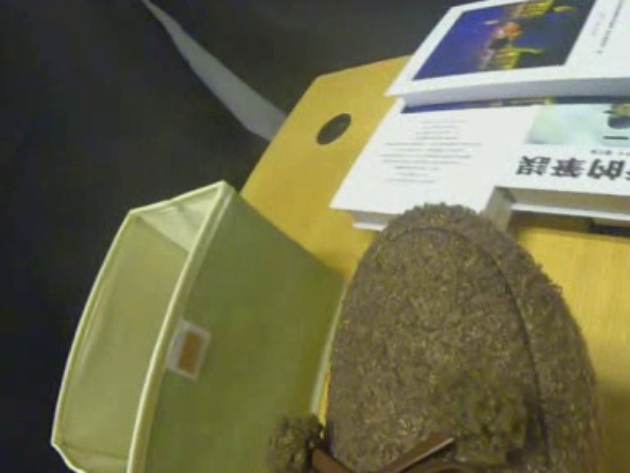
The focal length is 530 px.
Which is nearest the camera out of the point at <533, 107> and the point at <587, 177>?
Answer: Of the point at <533, 107> and the point at <587, 177>, the shallower in depth is the point at <587, 177>.
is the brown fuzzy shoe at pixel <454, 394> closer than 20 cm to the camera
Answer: Yes
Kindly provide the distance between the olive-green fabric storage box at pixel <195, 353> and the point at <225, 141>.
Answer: The olive-green fabric storage box at pixel <195, 353> and the point at <225, 141> sit about 90.2 cm from each other.
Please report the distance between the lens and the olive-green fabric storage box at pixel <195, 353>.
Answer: The range from the camera to the olive-green fabric storage box at pixel <195, 353> is 38.8 cm.
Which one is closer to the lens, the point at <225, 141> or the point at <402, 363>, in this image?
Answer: Between the point at <225, 141> and the point at <402, 363>, the lens is nearest to the point at <402, 363>.
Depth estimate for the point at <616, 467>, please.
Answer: The point at <616, 467> appears at a camera distance of 25.7 cm.
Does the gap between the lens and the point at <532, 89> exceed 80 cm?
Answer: No
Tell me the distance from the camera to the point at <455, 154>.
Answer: The point at <455, 154> appears at a camera distance of 41.4 cm.
